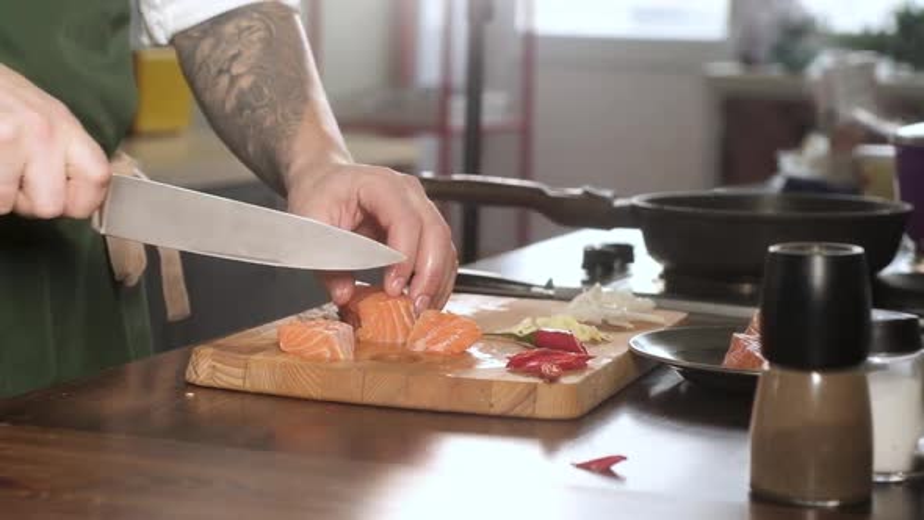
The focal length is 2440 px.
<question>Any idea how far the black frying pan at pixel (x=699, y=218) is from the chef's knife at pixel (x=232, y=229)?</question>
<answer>1.5 feet</answer>
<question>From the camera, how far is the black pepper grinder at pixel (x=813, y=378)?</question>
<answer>4.5 feet</answer>
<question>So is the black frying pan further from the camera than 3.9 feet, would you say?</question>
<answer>Yes</answer>
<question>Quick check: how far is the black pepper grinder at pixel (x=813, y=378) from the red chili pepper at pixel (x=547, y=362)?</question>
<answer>0.9 feet</answer>
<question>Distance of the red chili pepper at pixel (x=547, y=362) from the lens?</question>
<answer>5.3 feet</answer>
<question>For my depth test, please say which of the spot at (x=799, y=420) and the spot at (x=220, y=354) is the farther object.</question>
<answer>The spot at (x=220, y=354)</answer>
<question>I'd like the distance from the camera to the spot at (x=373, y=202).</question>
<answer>5.9 feet</answer>
